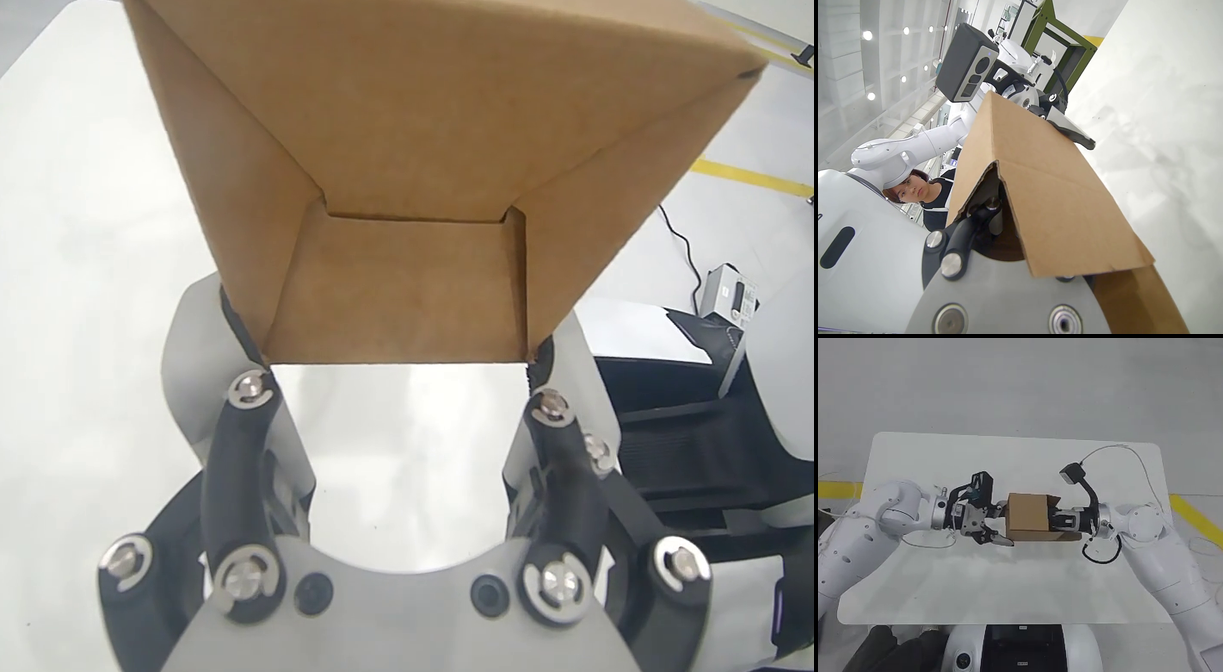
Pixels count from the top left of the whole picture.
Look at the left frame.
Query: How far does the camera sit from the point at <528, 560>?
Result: Depth: 6.4 cm.
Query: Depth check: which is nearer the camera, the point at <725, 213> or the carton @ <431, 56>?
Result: Going with the carton @ <431, 56>.
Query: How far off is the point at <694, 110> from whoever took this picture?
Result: The depth is 5.9 cm.
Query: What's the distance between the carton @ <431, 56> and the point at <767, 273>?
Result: roughly 195.6 cm
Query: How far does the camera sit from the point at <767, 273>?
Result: Its depth is about 146.5 cm.
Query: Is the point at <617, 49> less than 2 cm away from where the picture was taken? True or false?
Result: false
